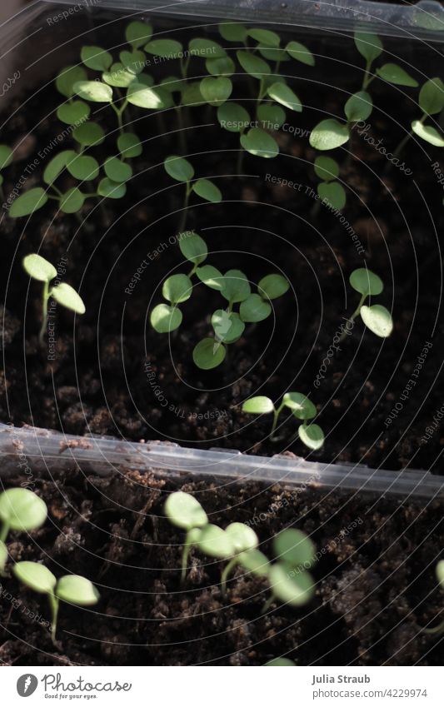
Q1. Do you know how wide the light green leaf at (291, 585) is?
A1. 0.7cm

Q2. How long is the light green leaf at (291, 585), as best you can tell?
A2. 1.1cm

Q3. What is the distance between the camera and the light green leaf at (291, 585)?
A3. 26.0cm

